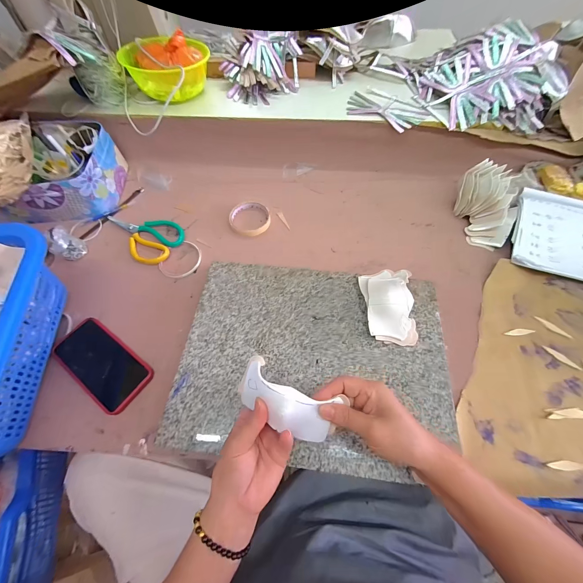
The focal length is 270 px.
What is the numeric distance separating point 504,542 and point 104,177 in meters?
0.820

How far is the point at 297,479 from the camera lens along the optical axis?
459mm

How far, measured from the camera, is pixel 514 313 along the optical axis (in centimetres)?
45.5

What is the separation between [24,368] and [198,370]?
232 mm

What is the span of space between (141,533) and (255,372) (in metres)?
0.369

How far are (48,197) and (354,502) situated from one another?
79.2cm

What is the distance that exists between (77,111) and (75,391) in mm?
636

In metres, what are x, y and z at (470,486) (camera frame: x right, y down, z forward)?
(0.171, 0.187, 0.254)

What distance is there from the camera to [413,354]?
1.310 ft

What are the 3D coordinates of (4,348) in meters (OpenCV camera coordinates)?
(-0.342, 0.068, 0.317)

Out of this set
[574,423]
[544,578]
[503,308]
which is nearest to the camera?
[544,578]

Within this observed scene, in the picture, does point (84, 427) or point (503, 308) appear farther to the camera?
point (503, 308)

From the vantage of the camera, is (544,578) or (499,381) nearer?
(544,578)

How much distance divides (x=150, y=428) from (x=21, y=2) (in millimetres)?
1001

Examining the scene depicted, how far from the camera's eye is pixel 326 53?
2.049 feet

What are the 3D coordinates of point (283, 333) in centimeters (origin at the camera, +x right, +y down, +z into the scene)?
(-1.2, 6.7, 42.0)

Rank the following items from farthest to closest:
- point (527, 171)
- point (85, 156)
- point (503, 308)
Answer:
point (527, 171) > point (85, 156) > point (503, 308)

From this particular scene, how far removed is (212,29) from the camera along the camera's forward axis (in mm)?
786

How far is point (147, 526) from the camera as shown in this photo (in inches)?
16.63

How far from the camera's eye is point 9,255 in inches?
14.83

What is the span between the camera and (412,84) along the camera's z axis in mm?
635

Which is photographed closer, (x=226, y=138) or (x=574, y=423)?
(x=574, y=423)

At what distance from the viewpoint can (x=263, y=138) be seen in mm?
634
